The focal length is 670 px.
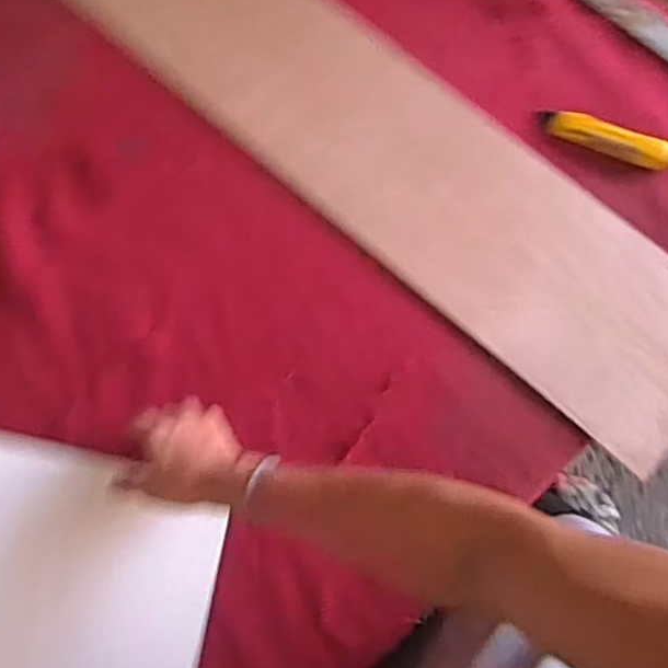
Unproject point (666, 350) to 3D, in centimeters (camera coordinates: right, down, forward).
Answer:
(32.9, 1.5, 66.6)

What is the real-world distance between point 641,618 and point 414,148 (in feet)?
1.773

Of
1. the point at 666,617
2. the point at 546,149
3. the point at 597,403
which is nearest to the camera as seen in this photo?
the point at 666,617

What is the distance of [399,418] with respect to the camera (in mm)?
659

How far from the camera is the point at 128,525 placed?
62.7 centimetres

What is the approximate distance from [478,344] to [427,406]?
0.082 m

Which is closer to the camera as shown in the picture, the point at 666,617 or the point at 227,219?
the point at 666,617

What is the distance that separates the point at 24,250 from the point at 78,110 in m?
0.175

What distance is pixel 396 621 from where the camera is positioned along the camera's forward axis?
62.5 cm

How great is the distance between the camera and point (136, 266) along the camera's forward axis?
0.716 meters

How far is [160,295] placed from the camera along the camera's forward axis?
2.318ft

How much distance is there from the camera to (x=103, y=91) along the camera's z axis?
2.484 ft

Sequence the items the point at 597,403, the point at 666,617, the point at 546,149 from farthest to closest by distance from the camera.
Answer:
the point at 546,149
the point at 597,403
the point at 666,617

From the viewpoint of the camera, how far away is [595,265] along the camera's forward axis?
2.226 feet

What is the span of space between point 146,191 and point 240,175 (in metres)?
0.107

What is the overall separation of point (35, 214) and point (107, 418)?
0.248 metres

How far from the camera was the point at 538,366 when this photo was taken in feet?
2.203

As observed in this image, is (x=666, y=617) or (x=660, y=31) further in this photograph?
(x=660, y=31)

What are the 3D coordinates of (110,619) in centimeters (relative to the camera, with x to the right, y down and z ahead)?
(-20.1, 25.3, 62.3)

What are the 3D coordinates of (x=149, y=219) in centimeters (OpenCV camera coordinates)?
(-20.1, -12.6, 72.3)

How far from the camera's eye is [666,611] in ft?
0.902

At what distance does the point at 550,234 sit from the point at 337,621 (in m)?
0.425
